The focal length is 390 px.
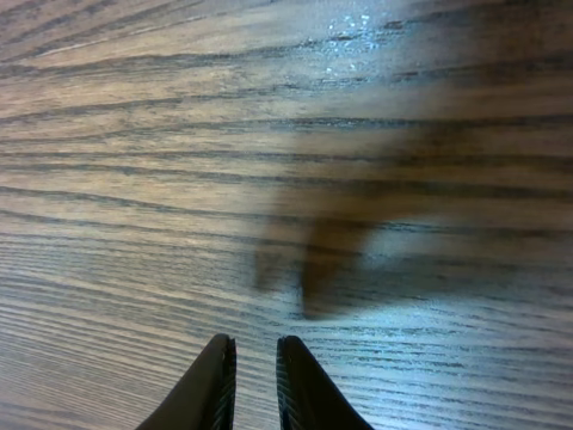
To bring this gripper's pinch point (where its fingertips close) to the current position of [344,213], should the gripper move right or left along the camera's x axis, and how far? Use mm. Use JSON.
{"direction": "right", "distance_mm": 20}

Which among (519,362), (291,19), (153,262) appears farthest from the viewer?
(153,262)

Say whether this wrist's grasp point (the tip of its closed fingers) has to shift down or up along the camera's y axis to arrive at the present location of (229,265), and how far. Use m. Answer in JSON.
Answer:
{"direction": "up", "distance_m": 0.021}

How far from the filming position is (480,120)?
68mm

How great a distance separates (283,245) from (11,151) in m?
0.085

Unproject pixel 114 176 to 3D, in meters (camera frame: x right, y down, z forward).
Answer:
(-0.046, -0.010, 0.100)

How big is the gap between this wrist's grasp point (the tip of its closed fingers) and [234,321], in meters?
0.021

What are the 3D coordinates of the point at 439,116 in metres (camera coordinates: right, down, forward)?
(0.026, -0.017, 0.069)

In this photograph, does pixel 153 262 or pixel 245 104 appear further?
pixel 153 262

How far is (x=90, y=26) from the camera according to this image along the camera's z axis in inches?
3.14

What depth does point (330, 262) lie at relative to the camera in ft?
0.304

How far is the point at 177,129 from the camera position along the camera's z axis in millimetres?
86

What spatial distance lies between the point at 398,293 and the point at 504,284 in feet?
0.069

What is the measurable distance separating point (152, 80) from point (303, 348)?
0.217ft

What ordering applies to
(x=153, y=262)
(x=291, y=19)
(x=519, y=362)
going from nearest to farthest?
(x=291, y=19), (x=519, y=362), (x=153, y=262)

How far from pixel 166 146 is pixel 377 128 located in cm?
4.8

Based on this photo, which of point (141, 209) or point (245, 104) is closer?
point (245, 104)

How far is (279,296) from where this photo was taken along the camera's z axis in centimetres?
10.3

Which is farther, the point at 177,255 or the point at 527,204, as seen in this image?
the point at 177,255

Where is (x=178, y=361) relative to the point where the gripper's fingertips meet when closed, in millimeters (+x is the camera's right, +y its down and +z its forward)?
(-30, 17, 40)

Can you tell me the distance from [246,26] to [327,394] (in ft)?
0.217

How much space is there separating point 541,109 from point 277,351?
3.14 inches

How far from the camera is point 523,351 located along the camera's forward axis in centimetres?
8.9

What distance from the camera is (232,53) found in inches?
2.92

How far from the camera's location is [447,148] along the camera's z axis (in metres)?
0.072

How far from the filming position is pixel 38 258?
0.130m

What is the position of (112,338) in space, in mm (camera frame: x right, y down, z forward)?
(-66, 47, 141)
